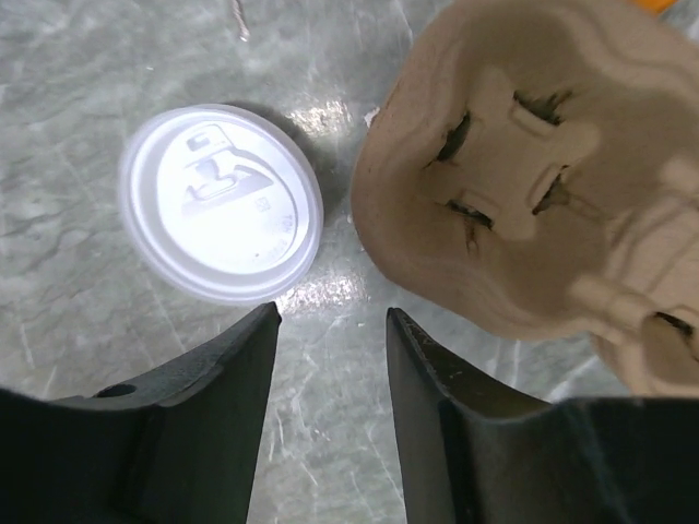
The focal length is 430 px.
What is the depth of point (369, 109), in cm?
19.5
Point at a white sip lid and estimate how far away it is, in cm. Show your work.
Position in the image: (222, 204)
Edges: (120, 205), (321, 205)
Span in the image = 321 - 120 = 201 px
Real span: about 9.4 cm
Distance from the camera = focal length * real span / span in the image = 430 * 9.4 / 201 = 20.1 cm
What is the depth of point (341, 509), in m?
0.281
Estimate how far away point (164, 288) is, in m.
0.232
